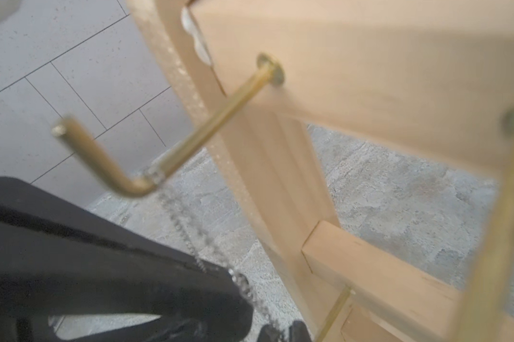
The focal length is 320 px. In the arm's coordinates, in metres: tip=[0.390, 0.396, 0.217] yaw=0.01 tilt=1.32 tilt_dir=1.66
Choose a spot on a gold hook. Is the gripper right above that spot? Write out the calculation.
Gold hook: at (101, 160)
Spot straight below the gripper: (283, 336)
Gap right in the image ~ -0.002 m
Gap up in the image ~ -0.007 m, after correcting for the viewing angle (in raw pixels, the point is above the landing spot)
Image right, in the arm's axes = (cos(yaw), sin(yaw)) = (cos(0.01), sin(0.01)) = (1.000, 0.010)
Image up, in the arm's axes = (-sin(yaw), cos(yaw)) = (-0.010, 1.000)
Move = gap right * image right + gap up * image up = -0.002 * (1.000, 0.010) + (-0.007) * (-0.010, 1.000) = (-0.002, -0.007) m
Target = tip + move = (0.390, 0.396) + (-0.002, -0.007) = (0.388, 0.389) m
Distance to move = sqrt((-0.002)**2 + (-0.007)**2) = 0.007 m
Lined up (within 0.02 m)? 0.007 < 0.02, so yes
